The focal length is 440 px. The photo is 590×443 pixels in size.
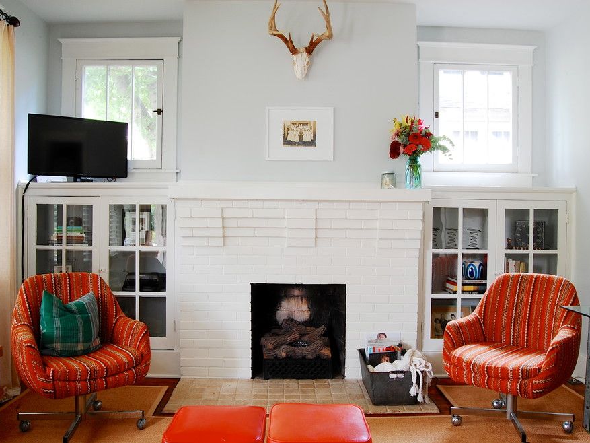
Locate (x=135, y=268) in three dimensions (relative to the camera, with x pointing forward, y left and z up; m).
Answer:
(3.29, 1.20, -0.36)

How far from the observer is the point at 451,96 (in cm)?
366

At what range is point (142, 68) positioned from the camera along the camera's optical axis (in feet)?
11.8

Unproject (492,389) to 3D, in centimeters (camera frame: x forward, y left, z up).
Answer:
(233, -105, -89)

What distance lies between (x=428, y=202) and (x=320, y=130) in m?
0.96

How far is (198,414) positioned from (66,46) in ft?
10.4

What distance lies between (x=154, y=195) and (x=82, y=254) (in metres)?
0.72

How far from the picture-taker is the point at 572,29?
337 cm

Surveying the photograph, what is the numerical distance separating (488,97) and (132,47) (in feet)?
9.70

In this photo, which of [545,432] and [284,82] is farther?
[284,82]

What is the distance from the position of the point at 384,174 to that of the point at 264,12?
1481mm

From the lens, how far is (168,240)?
129 inches

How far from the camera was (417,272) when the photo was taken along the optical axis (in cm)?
320

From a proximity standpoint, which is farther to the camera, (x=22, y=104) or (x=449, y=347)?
(x=22, y=104)

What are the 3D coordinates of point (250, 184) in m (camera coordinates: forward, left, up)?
(3.23, 0.33, 0.27)

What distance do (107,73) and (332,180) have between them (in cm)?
206

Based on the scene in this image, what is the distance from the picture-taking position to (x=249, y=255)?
3.17 metres

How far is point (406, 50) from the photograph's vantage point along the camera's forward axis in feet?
10.7

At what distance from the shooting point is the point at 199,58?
323 centimetres

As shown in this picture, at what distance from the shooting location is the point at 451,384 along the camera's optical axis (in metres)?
3.14
